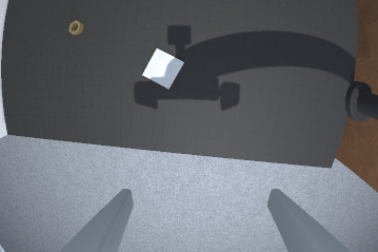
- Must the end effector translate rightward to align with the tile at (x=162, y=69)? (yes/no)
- No.
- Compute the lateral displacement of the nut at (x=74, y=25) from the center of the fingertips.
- Left 23.2 cm.
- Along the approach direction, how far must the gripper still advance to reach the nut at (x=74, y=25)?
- 22.1 cm.
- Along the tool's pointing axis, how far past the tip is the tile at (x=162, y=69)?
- 21.7 cm.
